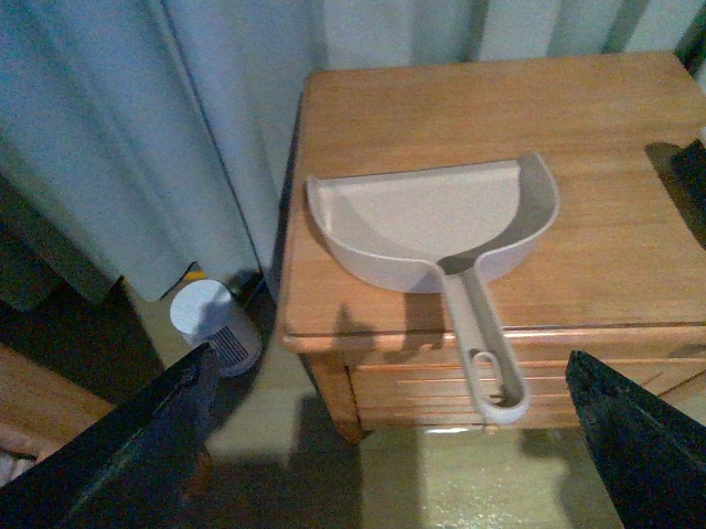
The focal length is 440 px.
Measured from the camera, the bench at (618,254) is 384 millimetres away.
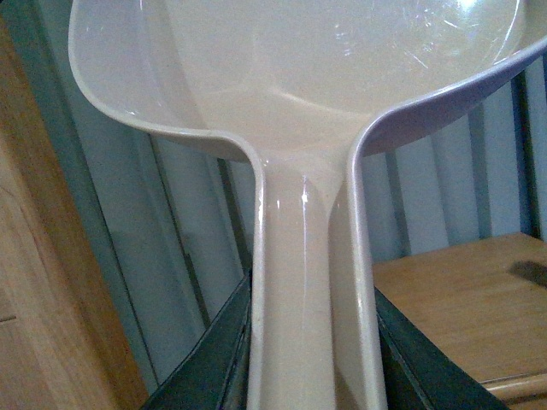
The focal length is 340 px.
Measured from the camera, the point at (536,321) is 495 millimetres away.
